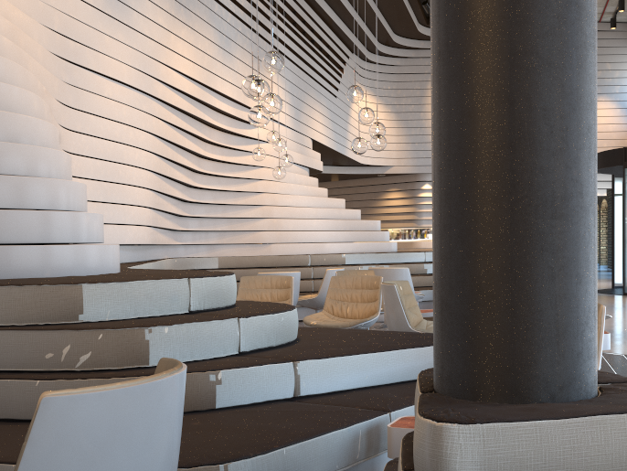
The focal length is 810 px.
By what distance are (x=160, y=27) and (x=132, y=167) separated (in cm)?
158

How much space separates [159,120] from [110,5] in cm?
137

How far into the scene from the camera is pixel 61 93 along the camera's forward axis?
6.23m

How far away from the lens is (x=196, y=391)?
3.26 metres

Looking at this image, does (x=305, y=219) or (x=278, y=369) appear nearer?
(x=278, y=369)

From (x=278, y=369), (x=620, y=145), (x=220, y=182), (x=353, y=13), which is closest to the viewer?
(x=278, y=369)

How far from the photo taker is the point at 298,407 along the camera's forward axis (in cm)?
335

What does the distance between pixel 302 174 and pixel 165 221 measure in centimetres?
455

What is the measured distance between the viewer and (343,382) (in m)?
3.66

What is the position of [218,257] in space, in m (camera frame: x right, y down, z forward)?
(-1.31, 0.31, 11.19)

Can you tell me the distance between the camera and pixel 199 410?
327 centimetres

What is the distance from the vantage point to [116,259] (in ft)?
15.0

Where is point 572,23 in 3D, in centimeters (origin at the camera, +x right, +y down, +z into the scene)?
(55, -45, 173)

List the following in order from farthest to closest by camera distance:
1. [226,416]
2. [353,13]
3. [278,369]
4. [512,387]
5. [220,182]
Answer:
[353,13]
[220,182]
[278,369]
[226,416]
[512,387]

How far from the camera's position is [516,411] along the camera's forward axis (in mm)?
1620

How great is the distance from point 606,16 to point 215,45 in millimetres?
12318

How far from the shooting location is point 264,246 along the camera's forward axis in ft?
37.8

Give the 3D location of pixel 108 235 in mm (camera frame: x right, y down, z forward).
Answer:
(-1759, 3, 6936)

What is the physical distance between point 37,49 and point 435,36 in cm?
461

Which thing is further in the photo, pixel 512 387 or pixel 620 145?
pixel 620 145

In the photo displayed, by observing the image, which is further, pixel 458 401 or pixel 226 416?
pixel 226 416

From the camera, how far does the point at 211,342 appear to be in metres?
3.55

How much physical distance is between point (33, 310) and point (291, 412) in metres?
1.16
